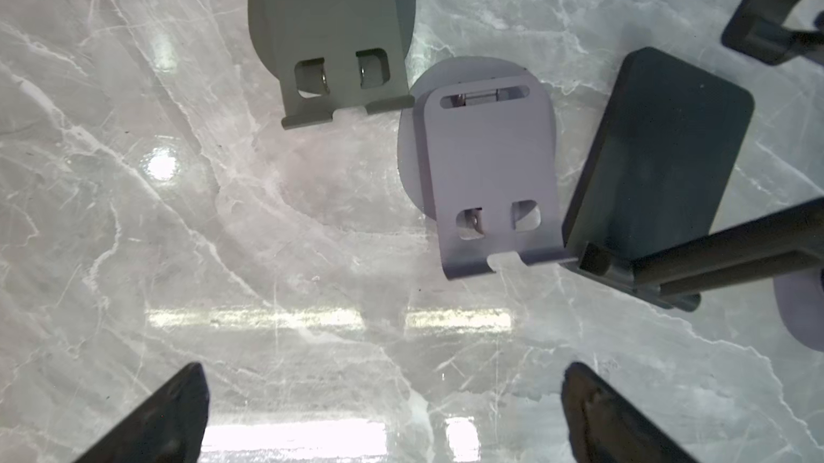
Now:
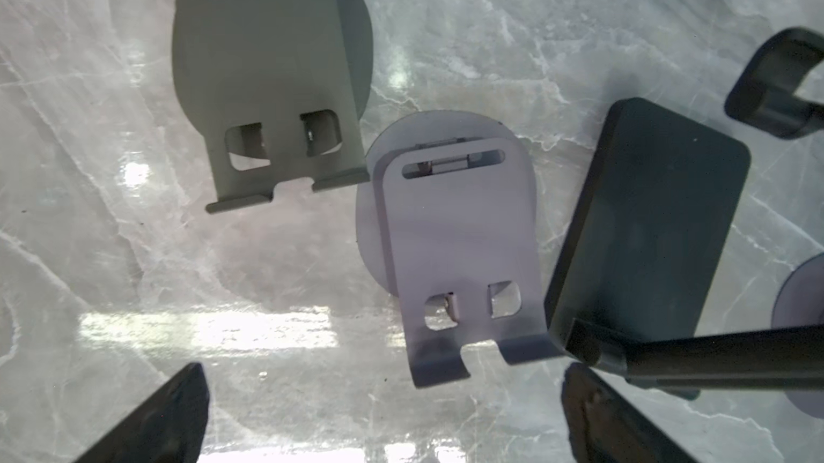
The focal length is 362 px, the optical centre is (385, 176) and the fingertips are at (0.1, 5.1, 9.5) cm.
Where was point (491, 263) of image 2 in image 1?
[515, 183]
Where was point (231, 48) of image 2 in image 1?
out of view
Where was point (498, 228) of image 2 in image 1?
[522, 154]
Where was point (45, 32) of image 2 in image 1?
out of view
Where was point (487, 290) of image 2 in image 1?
[511, 208]
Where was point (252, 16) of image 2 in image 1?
out of view
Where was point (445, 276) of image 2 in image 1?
[475, 193]
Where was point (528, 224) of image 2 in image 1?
[548, 155]
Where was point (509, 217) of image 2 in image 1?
[531, 145]
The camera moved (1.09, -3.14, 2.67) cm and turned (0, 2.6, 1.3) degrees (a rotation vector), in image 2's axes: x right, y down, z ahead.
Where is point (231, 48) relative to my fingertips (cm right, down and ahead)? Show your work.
Match in image 1: out of view, so can't triangulate
Depth by eye ≈ 13.8 cm
Right of the camera ≈ -5.9 cm
Down from the camera ≈ -4.6 cm
From the fingertips = (right, down, depth) − fingertips = (-5.9, -4.6, 13.8) − (0.1, 5.1, 9.5) = (-6.0, -9.7, 4.3) cm
Would closing now pinch that exact spot? no
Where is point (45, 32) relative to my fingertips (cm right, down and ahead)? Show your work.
Match in image 1: out of view, so can't triangulate
Depth by eye ≈ 14.8 cm
Right of the camera ≈ -14.0 cm
Down from the camera ≈ -5.5 cm
From the fingertips = (right, down, depth) − fingertips = (-14.0, -5.5, 14.8) − (0.1, 5.1, 9.5) = (-14.1, -10.6, 5.3) cm
Would closing now pinch that exact spot? no
